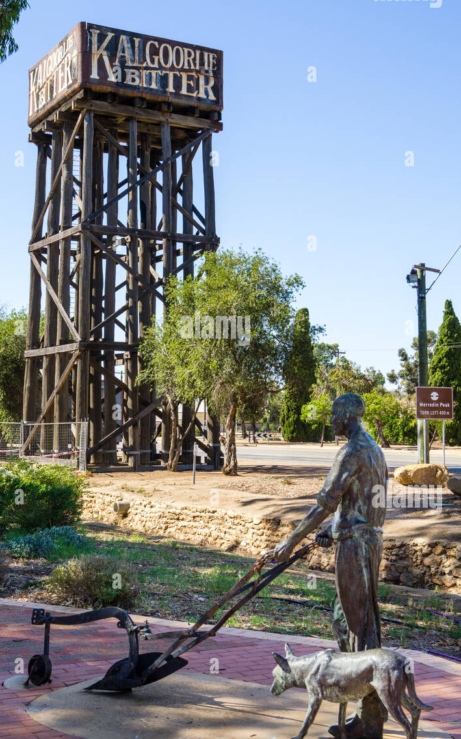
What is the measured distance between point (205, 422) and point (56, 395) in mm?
5240

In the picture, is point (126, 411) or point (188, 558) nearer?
point (188, 558)

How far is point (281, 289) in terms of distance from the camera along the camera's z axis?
77.7 feet

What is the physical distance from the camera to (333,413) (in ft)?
16.4

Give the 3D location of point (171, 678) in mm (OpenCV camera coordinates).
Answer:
(-436, 2303, 5826)

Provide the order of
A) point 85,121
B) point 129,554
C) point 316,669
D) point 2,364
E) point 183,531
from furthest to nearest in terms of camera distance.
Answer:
point 2,364 → point 85,121 → point 183,531 → point 129,554 → point 316,669

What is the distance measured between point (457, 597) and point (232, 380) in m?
11.5

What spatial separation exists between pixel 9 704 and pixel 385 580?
977 cm

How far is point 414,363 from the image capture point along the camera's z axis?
64.6 meters

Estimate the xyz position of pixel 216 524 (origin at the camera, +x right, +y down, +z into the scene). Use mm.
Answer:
(-308, 3482, 17516)

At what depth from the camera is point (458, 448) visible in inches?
1905

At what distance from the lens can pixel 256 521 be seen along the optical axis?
1658cm

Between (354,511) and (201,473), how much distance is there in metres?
20.6

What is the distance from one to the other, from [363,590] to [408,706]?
2.22ft

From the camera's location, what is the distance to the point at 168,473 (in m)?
24.8

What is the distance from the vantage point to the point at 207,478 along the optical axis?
23.4 meters

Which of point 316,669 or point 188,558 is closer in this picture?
point 316,669

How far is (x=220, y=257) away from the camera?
24.2m

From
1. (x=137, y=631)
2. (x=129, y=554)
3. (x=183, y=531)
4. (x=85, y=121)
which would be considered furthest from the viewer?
(x=85, y=121)

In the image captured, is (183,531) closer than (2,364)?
Yes

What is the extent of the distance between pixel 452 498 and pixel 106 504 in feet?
29.5

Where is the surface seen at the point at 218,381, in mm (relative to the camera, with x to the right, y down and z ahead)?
(-361, 356, 22614)

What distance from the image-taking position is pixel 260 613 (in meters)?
9.02
